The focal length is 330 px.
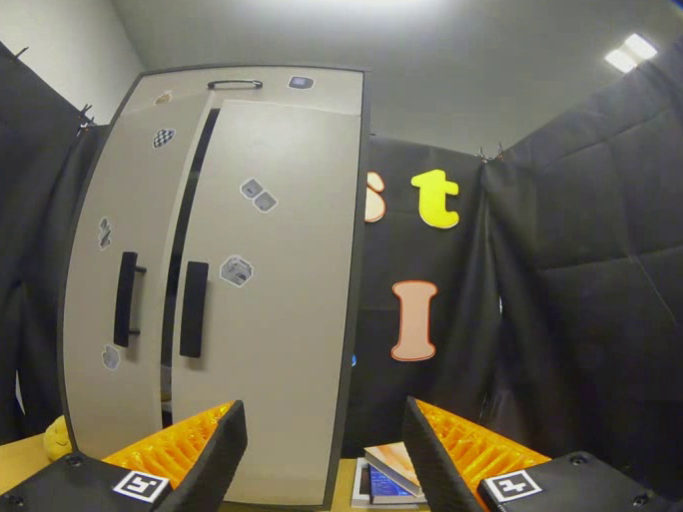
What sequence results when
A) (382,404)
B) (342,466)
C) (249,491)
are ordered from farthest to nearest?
1. (382,404)
2. (342,466)
3. (249,491)

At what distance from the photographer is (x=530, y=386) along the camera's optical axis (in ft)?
2.55

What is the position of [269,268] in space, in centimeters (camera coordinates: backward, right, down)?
(-43.5, -10.0, 2.0)

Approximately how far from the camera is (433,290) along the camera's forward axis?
1.04 metres

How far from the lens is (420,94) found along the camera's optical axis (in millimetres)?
1191

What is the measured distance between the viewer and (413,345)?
99.4 cm

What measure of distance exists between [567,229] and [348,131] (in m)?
0.68

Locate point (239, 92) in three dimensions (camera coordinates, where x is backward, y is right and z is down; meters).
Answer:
(-0.536, -0.196, -0.372)

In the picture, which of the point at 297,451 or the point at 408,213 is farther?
the point at 408,213

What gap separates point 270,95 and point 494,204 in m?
0.90

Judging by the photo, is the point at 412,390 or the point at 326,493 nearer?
the point at 326,493

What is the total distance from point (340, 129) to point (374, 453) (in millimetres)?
867

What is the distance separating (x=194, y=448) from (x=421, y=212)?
1.10 metres

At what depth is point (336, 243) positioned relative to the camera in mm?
469

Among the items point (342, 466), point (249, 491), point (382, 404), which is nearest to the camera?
point (249, 491)

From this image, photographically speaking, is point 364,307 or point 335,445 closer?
point 335,445

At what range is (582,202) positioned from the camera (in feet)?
2.22

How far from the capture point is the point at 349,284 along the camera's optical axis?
0.46 m

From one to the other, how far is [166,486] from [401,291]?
39.48 inches

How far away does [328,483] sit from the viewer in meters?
0.42

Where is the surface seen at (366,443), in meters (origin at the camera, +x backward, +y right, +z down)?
(-0.906, 0.095, 0.713)

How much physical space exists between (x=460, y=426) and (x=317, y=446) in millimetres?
418

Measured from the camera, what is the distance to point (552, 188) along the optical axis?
2.628 ft
